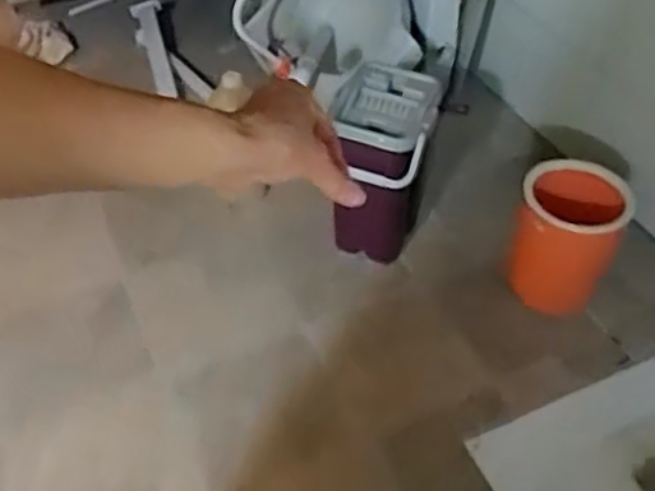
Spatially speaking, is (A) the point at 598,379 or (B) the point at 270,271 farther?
(B) the point at 270,271

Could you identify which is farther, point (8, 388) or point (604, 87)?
point (604, 87)

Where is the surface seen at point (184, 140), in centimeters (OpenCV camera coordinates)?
(-8.2, -6.1, 44.4)

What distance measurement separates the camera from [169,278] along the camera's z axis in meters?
1.665

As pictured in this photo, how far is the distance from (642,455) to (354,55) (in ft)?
4.367

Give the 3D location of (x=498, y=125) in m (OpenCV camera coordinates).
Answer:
(0.476, -0.335, 2.069)

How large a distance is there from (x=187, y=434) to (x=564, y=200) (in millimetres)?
903

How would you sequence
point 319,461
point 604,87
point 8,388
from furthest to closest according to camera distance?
point 604,87, point 8,388, point 319,461

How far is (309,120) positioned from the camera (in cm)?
51.4

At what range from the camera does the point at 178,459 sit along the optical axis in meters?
1.392

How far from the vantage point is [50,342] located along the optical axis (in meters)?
1.640

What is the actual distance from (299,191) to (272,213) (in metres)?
0.081

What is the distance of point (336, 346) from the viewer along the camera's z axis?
1535mm

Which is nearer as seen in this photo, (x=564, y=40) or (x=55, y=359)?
(x=55, y=359)

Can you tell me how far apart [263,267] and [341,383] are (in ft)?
1.101

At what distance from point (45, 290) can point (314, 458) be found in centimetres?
72.3

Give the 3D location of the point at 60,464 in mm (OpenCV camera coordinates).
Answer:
(-469, 388, 1383)

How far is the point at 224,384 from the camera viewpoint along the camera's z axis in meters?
1.491

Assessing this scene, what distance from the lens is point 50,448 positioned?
4.596ft

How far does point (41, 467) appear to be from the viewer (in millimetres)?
1379

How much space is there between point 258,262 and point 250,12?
83.2 cm

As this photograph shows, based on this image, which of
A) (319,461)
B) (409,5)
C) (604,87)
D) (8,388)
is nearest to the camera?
(319,461)

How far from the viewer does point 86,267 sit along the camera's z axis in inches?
66.53
